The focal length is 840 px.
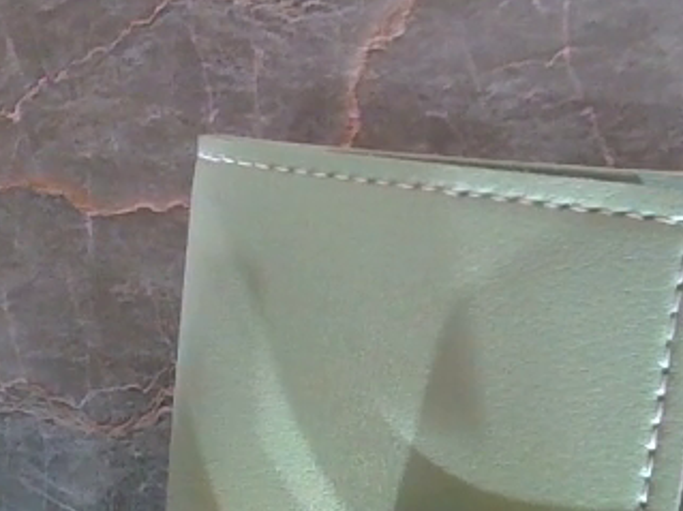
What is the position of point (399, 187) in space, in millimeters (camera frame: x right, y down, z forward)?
(7, -8, 100)

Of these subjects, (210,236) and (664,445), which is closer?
(664,445)

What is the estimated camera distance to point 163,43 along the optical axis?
14.7cm

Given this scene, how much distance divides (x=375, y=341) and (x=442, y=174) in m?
0.02

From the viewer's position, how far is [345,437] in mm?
106

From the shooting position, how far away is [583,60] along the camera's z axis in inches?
4.16

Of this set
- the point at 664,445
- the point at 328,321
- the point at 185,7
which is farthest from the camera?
the point at 185,7

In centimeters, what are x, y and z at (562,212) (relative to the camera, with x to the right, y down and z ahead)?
(2.4, -0.5, 9.0)

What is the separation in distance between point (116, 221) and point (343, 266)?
66 millimetres

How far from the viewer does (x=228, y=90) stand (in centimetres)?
13.9

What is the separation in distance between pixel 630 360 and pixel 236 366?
0.175ft

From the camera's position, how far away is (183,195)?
0.14 m

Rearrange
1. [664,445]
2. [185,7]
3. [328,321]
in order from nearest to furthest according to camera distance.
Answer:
1. [664,445]
2. [328,321]
3. [185,7]

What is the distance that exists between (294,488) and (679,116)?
0.222ft

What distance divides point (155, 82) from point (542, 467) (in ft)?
0.32

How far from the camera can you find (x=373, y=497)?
104 millimetres

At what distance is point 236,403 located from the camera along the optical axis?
116 mm

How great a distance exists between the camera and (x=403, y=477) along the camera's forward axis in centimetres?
10.1

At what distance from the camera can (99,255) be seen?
0.518ft

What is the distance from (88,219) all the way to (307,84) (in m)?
0.06

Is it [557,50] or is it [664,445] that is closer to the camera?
[664,445]

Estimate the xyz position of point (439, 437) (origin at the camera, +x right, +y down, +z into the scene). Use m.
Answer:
(0.012, 0.021, 0.099)
